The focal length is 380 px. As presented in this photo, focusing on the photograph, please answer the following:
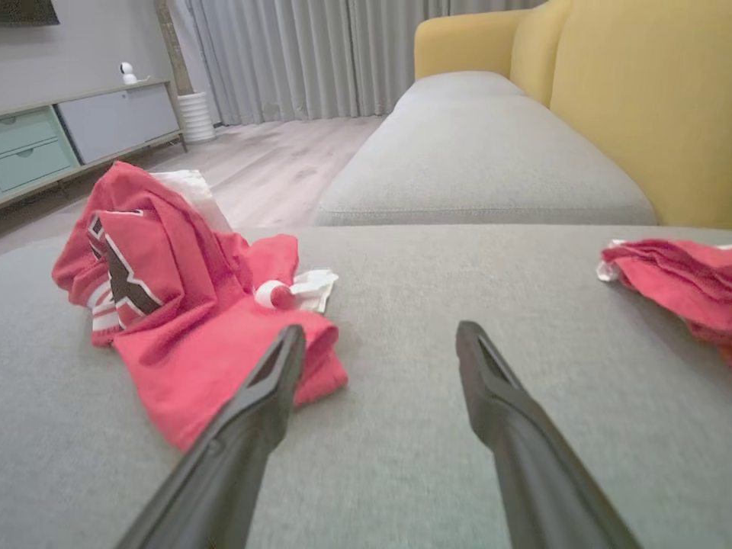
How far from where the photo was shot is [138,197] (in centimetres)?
26.6

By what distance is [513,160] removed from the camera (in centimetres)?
65.4

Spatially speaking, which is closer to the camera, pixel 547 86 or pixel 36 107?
pixel 547 86

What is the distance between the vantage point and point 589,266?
0.315 meters

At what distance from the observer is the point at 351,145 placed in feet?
8.562

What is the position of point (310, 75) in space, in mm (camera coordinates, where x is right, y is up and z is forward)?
(-503, 1818, 3575)

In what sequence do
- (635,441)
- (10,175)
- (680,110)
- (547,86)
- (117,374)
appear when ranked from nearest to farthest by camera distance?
(635,441) < (117,374) < (680,110) < (547,86) < (10,175)

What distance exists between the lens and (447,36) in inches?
96.65

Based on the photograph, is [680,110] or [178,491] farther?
[680,110]

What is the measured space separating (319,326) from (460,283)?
0.464 feet

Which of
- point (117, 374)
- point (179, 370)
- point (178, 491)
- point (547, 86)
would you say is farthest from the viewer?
point (547, 86)

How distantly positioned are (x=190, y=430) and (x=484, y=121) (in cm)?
97.0

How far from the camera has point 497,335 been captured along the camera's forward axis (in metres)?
0.246

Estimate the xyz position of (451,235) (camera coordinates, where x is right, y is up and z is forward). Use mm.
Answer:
(90, 40, 398)

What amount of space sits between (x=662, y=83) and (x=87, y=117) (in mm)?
2618

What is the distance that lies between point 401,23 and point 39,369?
368.2 cm

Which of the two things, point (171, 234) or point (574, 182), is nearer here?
point (171, 234)

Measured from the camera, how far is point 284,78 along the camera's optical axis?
3.651 m

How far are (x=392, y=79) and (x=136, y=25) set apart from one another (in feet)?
6.529

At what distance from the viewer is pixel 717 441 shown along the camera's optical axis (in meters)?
0.170

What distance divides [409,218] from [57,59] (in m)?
2.734

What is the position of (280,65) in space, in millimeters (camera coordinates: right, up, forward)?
(-785, 1916, 3595)

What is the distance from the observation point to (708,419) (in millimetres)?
180
